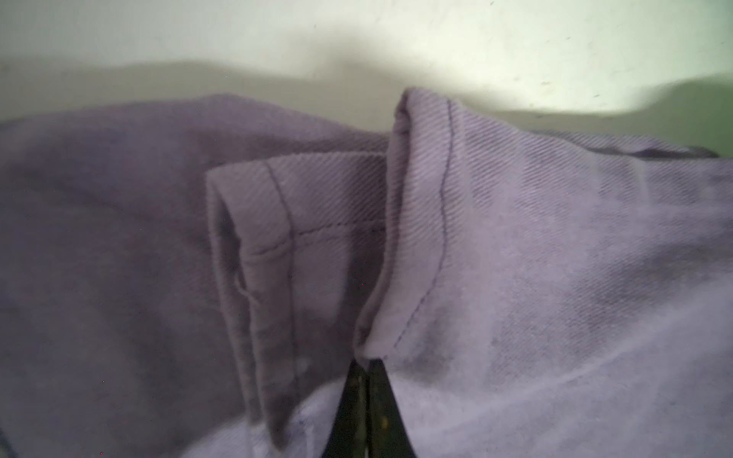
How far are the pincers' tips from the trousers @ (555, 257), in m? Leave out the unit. 0.087
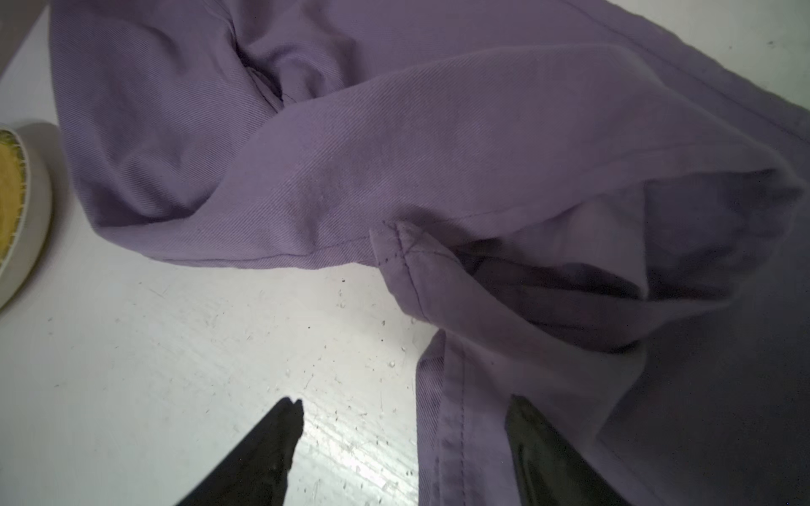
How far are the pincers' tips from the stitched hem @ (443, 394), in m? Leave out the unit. 0.071
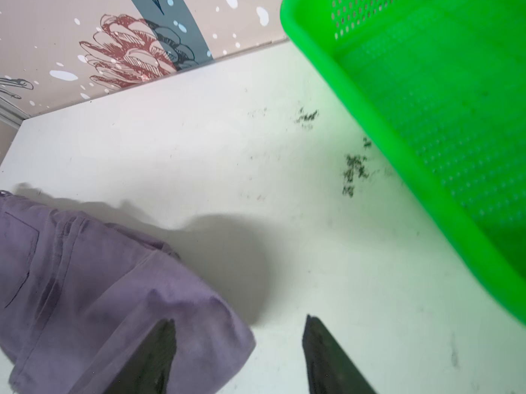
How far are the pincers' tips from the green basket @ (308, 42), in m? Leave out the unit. 0.236
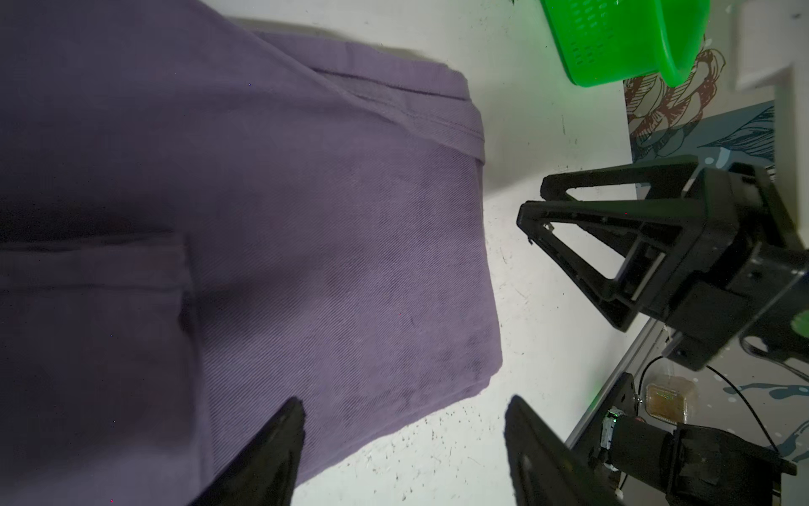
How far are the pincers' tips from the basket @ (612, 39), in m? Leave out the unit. 0.390
